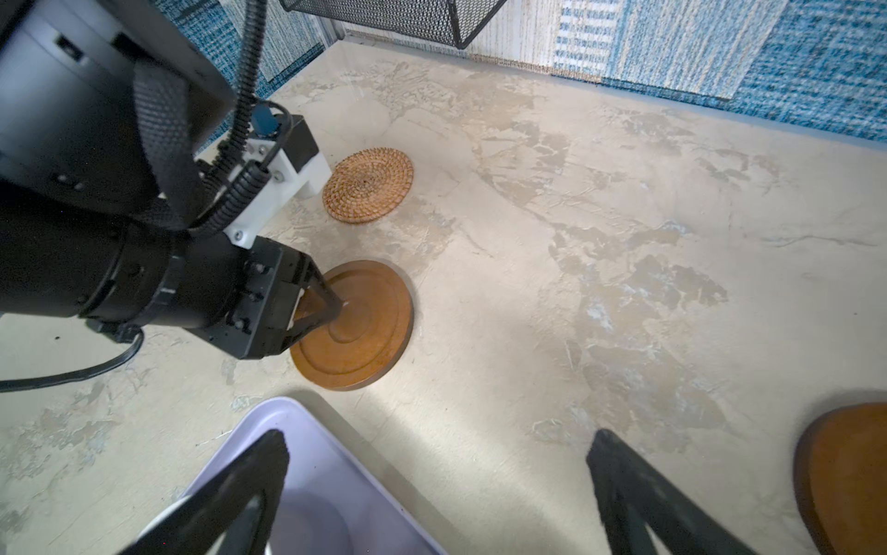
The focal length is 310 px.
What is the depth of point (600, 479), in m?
0.09
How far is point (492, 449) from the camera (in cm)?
20.9
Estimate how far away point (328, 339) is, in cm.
26.4
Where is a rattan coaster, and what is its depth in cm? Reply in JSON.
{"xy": [367, 185], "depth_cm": 35.1}
